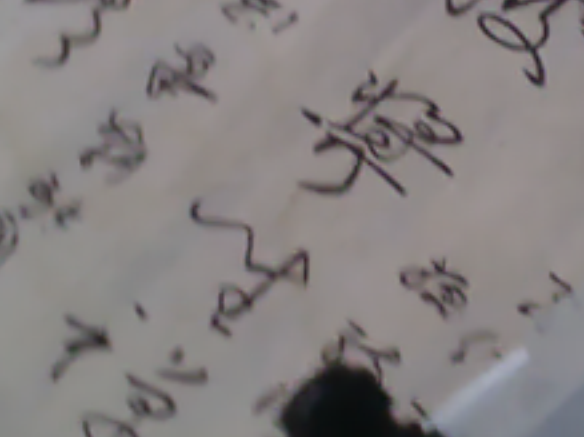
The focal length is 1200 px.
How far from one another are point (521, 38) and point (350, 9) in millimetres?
50

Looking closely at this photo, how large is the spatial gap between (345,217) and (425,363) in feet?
0.16

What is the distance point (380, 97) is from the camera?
346 mm

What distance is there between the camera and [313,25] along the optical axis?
1.132 ft

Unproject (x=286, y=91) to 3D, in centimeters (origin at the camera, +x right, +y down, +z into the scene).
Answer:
(-0.2, -3.7, 34.8)

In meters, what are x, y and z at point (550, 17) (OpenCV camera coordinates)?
(0.074, -0.058, 0.339)

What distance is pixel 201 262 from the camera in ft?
1.16

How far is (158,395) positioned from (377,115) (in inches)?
4.06

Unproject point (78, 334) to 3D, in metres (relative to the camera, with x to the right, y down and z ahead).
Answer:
(-0.061, 0.033, 0.359)

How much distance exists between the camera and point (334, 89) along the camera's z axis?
0.35 m

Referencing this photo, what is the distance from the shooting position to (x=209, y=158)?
352 mm

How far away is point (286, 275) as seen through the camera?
35.3 centimetres

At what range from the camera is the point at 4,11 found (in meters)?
0.35

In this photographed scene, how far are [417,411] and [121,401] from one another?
0.282 feet

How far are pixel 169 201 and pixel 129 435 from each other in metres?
0.07

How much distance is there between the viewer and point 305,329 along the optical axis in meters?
0.35

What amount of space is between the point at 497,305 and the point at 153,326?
100 millimetres

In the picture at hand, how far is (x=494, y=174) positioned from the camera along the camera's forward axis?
34.5 cm
